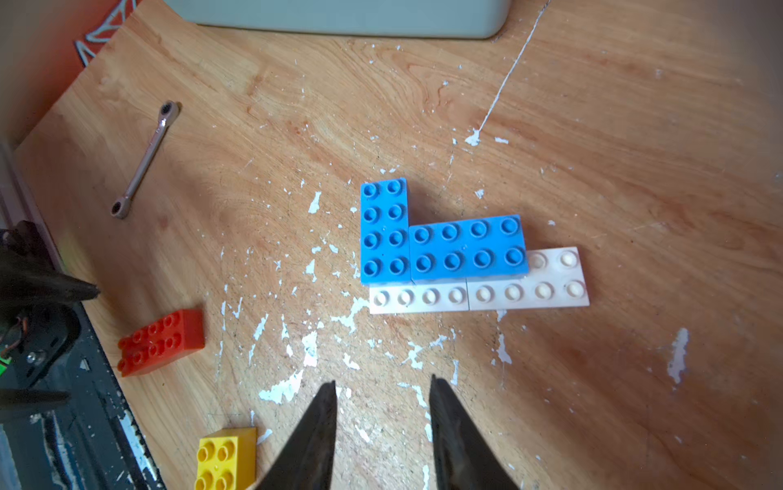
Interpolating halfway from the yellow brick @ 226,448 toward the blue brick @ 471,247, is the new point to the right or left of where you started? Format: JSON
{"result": "right"}
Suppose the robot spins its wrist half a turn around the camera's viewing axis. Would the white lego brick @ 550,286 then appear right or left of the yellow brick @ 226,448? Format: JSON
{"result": "left"}
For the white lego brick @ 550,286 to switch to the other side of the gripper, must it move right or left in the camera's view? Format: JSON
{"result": "left"}
